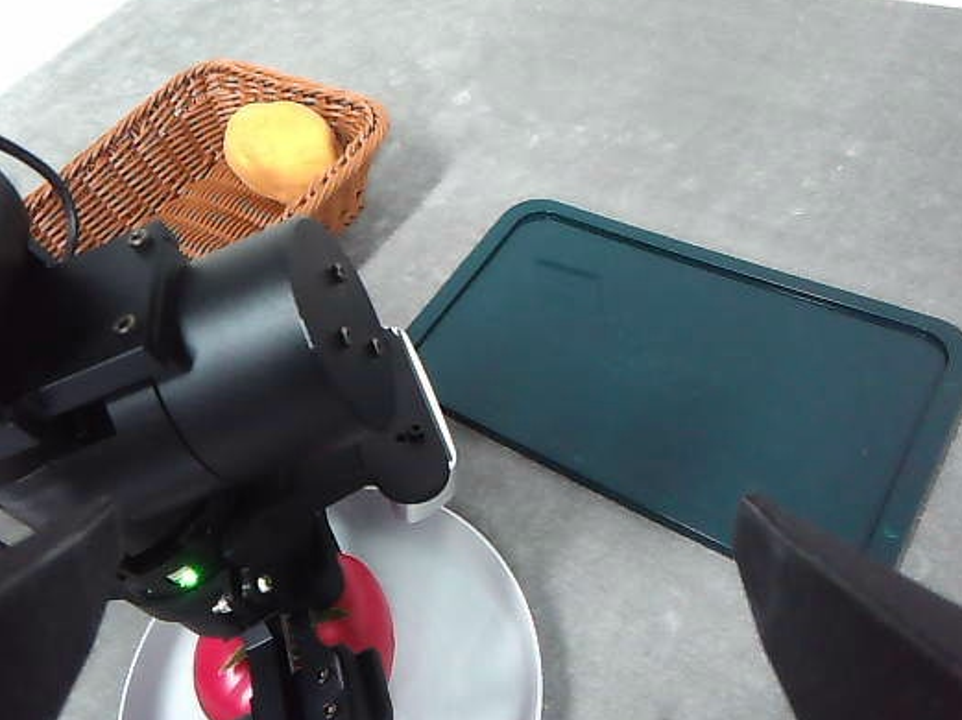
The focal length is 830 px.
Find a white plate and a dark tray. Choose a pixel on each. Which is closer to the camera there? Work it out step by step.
White plate: at (468, 682), depth ~ 35.6 cm
Dark tray: at (684, 377), depth ~ 42.9 cm
Comparison: 35.6 < 42.9
Closer: white plate
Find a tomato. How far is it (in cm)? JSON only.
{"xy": [357, 623], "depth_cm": 32.7}
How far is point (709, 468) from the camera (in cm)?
39.4
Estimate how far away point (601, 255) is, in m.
0.49
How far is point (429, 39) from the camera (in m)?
0.69
